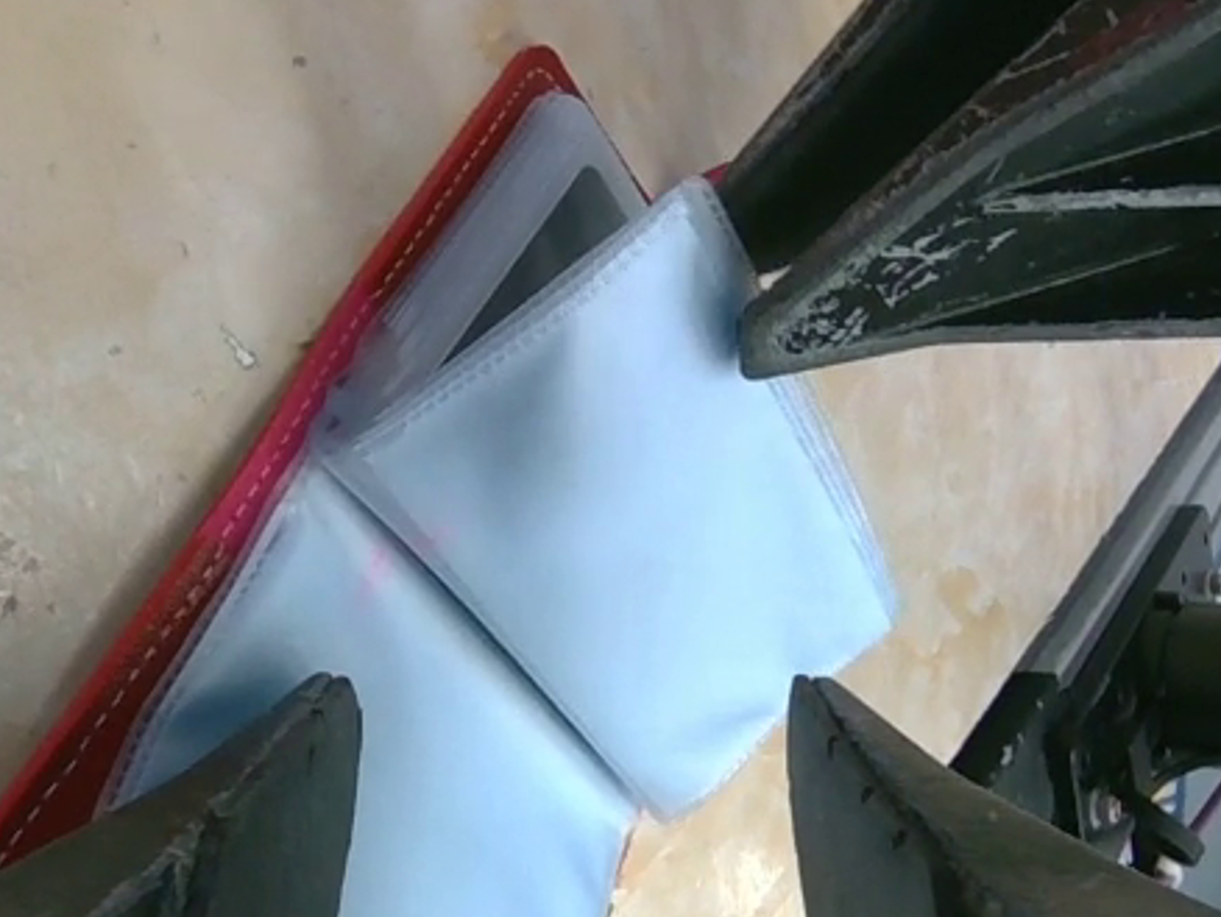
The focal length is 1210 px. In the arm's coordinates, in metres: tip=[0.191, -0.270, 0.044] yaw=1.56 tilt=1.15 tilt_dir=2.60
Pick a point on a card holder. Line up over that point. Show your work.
Card holder: at (603, 480)
Going straight down, the gripper lands at: (436, 695)
Gap right in the image ≈ 0.015 m
Gap up in the image ≈ 0.029 m
Image right, in the arm's axes = (cos(yaw), sin(yaw)) = (cos(1.56), sin(1.56)) = (0.011, 1.000)
Image up, in the arm's axes = (-sin(yaw), cos(yaw)) = (-1.000, 0.011)
Move = gap right × image right + gap up × image up = 0.015 × (0.011, 1.000) + 0.029 × (-1.000, 0.011) = (-0.029, 0.015) m
Goal = tip + move = (0.191, -0.270) + (-0.029, 0.015) = (0.162, -0.255) m
Length of the move = √((-0.029)² + 0.015²) = 0.033 m
Lined up already (within 0.02 m)? 0.033 ≥ 0.02, so no
